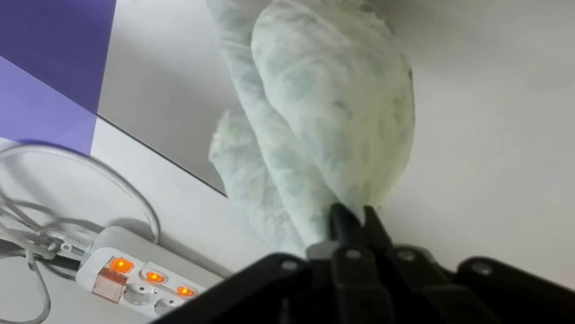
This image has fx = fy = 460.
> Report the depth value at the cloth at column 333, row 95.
About 16.9 cm
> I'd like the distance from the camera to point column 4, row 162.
About 47.9 cm
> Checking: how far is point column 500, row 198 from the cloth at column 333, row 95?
About 46.9 cm
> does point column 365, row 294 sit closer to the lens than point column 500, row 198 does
Yep
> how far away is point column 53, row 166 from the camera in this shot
About 48.6 cm
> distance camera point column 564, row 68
About 47.9 cm
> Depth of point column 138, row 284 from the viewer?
About 52.6 cm
